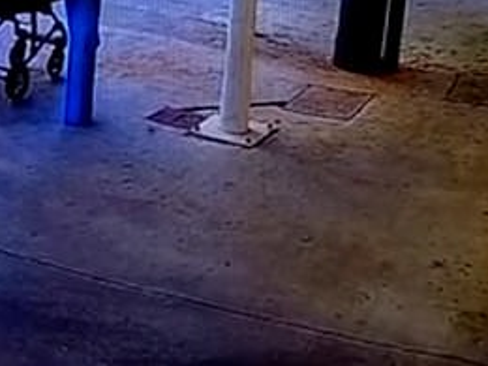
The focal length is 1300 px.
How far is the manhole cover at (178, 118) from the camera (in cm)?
655.1
